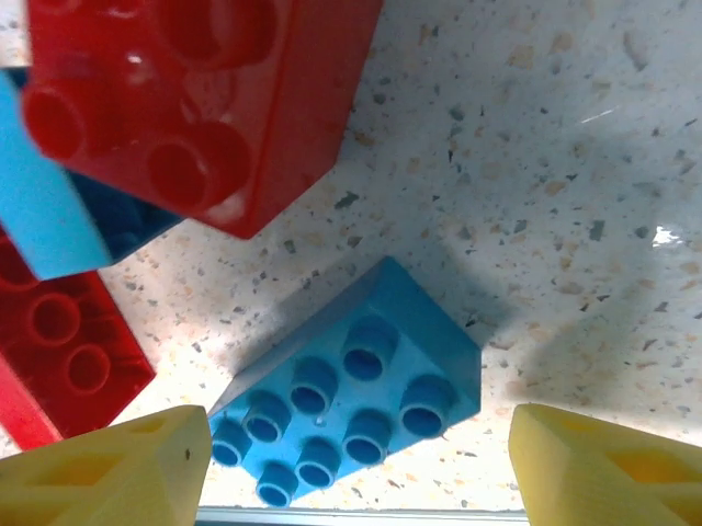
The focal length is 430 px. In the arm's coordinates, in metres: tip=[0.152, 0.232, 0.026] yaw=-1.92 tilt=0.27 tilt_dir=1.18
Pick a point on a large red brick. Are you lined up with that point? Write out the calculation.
Large red brick: at (188, 99)
Going straight down, the gripper lands at: (359, 426)
Gap right in the image: about -0.015 m
Gap up in the image: about 0.068 m
Image right, in the arm's axes = (cos(yaw), sin(yaw)) = (cos(-1.92), sin(-1.92)) = (-0.342, -0.940)
Image up, in the arm's axes = (-sin(yaw), cos(yaw)) = (0.940, -0.342)
Move = gap right * image right + gap up * image up = -0.015 * (-0.342, -0.940) + 0.068 * (0.940, -0.342) = (0.069, -0.009) m
New position = tip + move = (0.152, 0.232) + (0.069, -0.009) = (0.221, 0.223) m
Distance to move = sqrt(0.069^2 + (-0.009)^2) = 0.070 m
Lined up (within 0.02 m)? 0.070 >= 0.02, so no
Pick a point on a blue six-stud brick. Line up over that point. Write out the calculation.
Blue six-stud brick: at (351, 401)
Going straight down, the gripper lands at: (359, 426)
Gap right in the image: about -0.002 m
Gap up in the image: about 0.008 m
Image right, in the arm's axes = (cos(yaw), sin(yaw)) = (cos(-1.92), sin(-1.92)) = (-0.342, -0.940)
Image up, in the arm's axes = (-sin(yaw), cos(yaw)) = (0.940, -0.342)
Move = gap right * image right + gap up * image up = -0.002 * (-0.342, -0.940) + 0.008 * (0.940, -0.342) = (0.008, -0.001) m
New position = tip + move = (0.152, 0.232) + (0.008, -0.001) = (0.160, 0.231) m
Distance to move = sqrt(0.008^2 + (-0.001)^2) = 0.008 m
Already lined up (within 0.02 m)? 0.008 < 0.02, so yes
